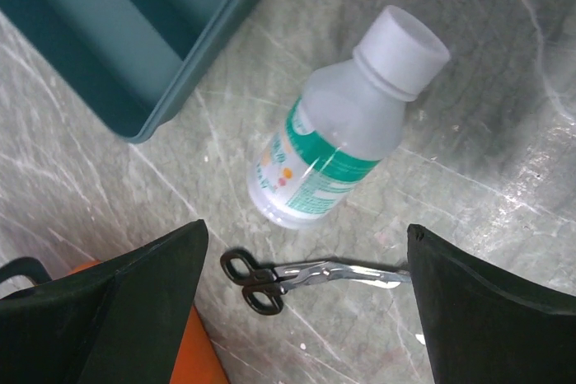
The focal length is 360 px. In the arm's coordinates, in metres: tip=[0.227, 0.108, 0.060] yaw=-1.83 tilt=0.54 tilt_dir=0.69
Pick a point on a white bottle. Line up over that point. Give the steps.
White bottle: at (339, 133)
Where the gripper would land: (320, 210)
Error right in the image ~ 0.011 m
Error up in the image ~ 0.042 m
Image right, in the arm's axes = (cos(yaw), sin(yaw)) = (cos(-1.83), sin(-1.83)) = (-0.256, -0.967)
Image up, in the arm's axes = (-sin(yaw), cos(yaw)) = (0.967, -0.256)
Move = error right * image right + error up * image up = 0.011 * (-0.256, -0.967) + 0.042 * (0.967, -0.256) = (0.038, -0.021) m
Goal = tip + move = (0.227, 0.108) + (0.038, -0.021) = (0.265, 0.087) m
Length of the move = sqrt(0.038**2 + (-0.021)**2) = 0.043 m
Lined up before the move (within 0.02 m)? 0.043 >= 0.02, so no
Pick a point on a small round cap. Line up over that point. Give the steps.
Small round cap: at (400, 53)
Where the gripper would land: (320, 210)
Error right in the image ~ 0.028 m
Error up in the image ~ 0.070 m
Image right, in the arm's axes = (cos(yaw), sin(yaw)) = (cos(-1.83), sin(-1.83)) = (-0.256, -0.967)
Image up, in the arm's axes = (-sin(yaw), cos(yaw)) = (0.967, -0.256)
Move = error right * image right + error up * image up = 0.028 * (-0.256, -0.967) + 0.070 * (0.967, -0.256) = (0.061, -0.045) m
Goal = tip + move = (0.227, 0.108) + (0.061, -0.045) = (0.288, 0.063) m
Length of the move = sqrt(0.061**2 + (-0.045)**2) = 0.076 m
Lined up before the move (within 0.02 m)? 0.076 >= 0.02, so no
